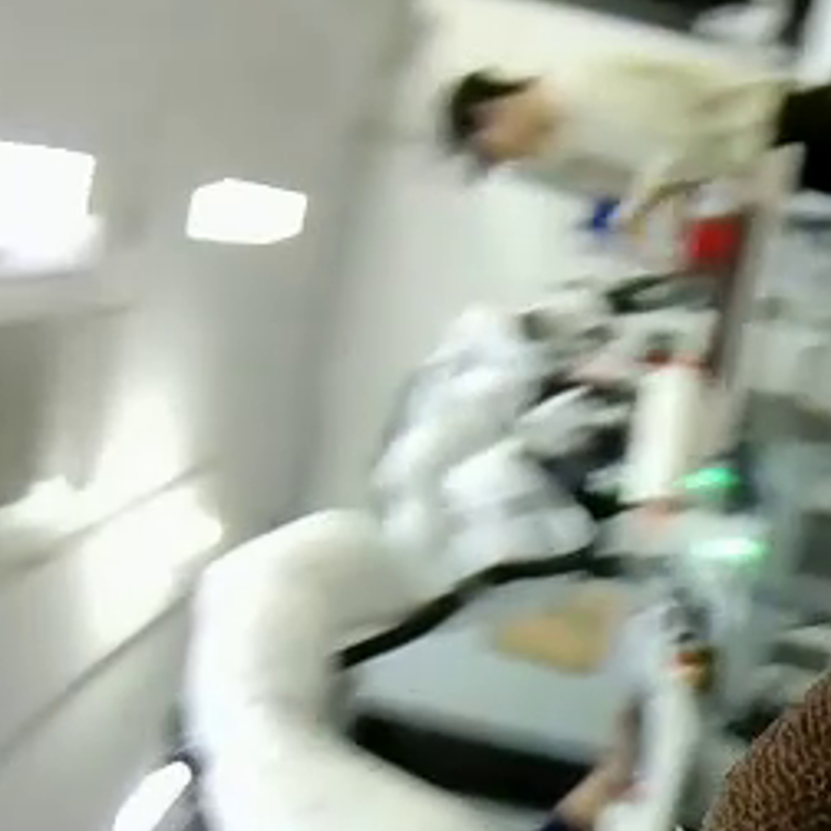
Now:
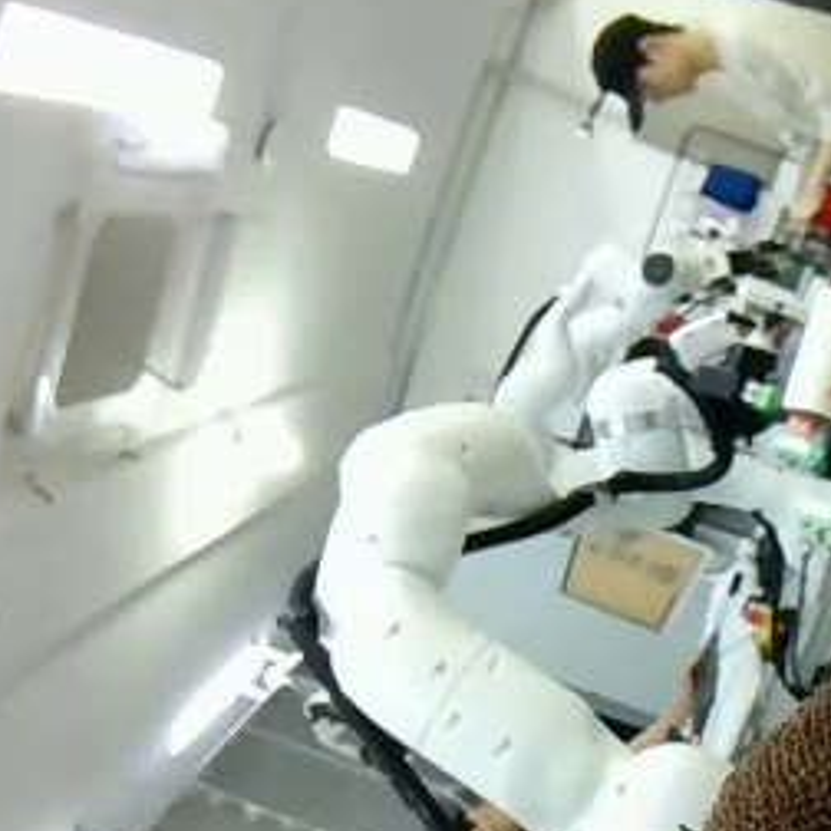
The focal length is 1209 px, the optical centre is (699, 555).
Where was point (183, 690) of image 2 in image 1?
[121, 793]
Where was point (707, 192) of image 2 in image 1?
[594, 224]
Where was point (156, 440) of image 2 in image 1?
[66, 538]
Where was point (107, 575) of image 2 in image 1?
[32, 681]
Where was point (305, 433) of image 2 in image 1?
[217, 513]
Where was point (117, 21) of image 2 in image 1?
out of view
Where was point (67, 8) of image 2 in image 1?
out of view
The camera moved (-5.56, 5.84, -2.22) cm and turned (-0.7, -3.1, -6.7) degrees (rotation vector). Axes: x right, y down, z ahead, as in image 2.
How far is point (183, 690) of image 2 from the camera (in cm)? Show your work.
Match in image 1: (121, 793)
Lens distortion: too large to triangulate
Depth ≈ 387.6 cm
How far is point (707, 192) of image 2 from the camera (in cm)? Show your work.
Match in image 1: (594, 224)
Lens distortion: too large to triangulate
Depth ≈ 510.6 cm
